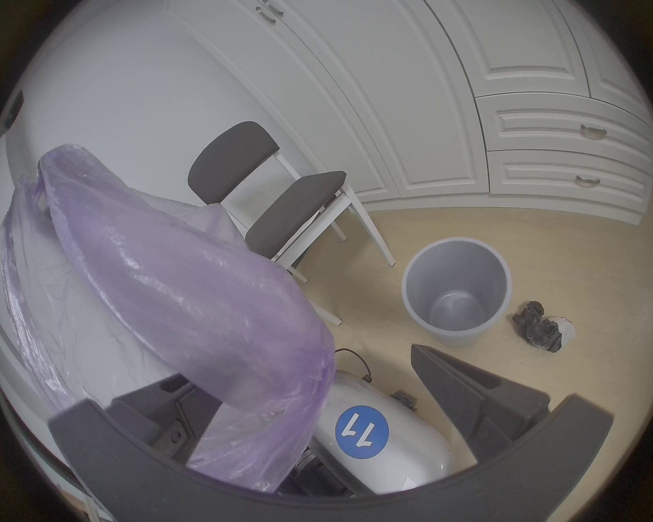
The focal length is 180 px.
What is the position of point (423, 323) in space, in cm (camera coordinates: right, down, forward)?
(18.6, 11.9, 30.4)

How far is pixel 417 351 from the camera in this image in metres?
0.082

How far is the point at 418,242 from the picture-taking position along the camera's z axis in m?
0.705

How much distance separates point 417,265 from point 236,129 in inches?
31.95

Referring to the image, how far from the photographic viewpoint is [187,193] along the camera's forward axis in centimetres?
72.6

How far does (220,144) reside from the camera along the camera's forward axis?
1.826 ft

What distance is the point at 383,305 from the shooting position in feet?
2.086

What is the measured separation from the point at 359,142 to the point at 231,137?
0.528m

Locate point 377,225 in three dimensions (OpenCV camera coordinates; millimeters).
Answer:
(273, -195, 927)

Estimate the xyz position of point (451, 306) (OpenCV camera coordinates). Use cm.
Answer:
(39.1, 14.2, 47.7)

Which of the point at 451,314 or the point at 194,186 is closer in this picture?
the point at 451,314

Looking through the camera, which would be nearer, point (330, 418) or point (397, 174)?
point (330, 418)

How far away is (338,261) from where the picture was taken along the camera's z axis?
37.09 inches

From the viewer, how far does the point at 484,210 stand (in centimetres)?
57.1

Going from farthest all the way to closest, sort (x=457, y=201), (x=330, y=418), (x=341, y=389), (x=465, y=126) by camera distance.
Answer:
(x=457, y=201) → (x=465, y=126) → (x=341, y=389) → (x=330, y=418)

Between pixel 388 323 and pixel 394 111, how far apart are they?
0.740 meters

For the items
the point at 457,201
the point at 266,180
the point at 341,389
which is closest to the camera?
the point at 341,389

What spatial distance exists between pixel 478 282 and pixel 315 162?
2.951 feet

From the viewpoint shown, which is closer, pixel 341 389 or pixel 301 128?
pixel 341 389

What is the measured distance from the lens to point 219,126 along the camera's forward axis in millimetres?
721

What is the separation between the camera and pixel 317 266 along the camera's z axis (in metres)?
1.020

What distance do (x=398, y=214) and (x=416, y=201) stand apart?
0.398 feet

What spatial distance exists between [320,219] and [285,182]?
2.262 feet
